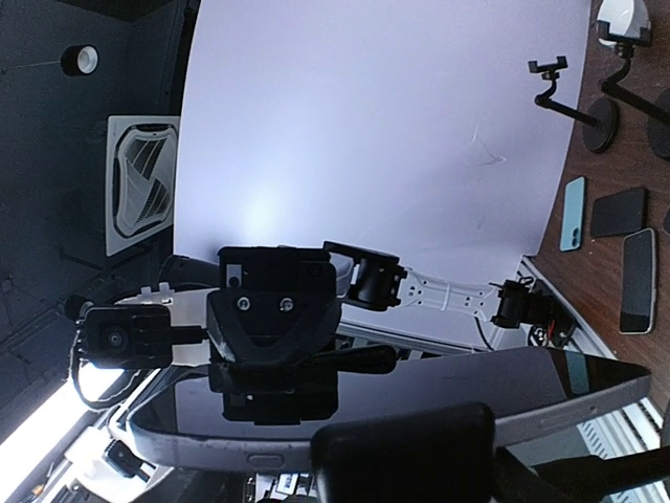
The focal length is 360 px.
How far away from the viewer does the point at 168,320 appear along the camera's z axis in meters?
0.174

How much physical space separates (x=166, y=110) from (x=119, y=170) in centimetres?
113.3

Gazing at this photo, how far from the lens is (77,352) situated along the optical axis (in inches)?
6.38

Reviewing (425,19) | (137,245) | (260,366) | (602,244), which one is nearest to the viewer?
(260,366)

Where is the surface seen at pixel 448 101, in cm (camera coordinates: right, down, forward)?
(24.1, -33.0, 72.2)

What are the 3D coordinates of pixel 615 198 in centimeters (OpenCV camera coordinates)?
(45.8, -8.4, 46.6)

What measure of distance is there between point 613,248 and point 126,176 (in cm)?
258.1

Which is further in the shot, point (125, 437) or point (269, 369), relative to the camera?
point (125, 437)

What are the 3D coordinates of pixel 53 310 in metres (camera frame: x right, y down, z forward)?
(-2.204, 0.473, 2.090)

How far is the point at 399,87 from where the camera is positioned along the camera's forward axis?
0.729 m

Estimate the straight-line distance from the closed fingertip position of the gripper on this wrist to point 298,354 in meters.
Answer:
0.040

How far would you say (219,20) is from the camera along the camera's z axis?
72.3 cm

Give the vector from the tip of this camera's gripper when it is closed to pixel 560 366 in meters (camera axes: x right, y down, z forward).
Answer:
(0.074, -0.015, 0.009)

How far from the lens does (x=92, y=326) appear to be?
15.2cm

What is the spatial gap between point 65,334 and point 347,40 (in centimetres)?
287.9

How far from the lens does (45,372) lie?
6.477 ft

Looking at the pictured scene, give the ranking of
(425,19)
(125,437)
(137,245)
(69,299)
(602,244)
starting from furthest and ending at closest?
(137,245), (69,299), (425,19), (602,244), (125,437)

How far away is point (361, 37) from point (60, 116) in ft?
7.763

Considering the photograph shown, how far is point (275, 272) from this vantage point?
195mm

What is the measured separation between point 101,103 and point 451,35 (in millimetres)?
2694

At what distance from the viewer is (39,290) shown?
196.1 centimetres

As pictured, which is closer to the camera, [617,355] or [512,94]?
[617,355]

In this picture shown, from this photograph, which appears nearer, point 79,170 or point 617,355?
point 617,355

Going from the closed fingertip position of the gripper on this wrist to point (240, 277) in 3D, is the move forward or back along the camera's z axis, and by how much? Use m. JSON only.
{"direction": "forward", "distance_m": 0.102}

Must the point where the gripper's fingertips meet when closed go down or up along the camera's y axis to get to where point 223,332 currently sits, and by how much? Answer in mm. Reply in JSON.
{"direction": "up", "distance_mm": 22}

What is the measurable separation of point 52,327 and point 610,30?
10.543 ft

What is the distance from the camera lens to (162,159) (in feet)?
8.147
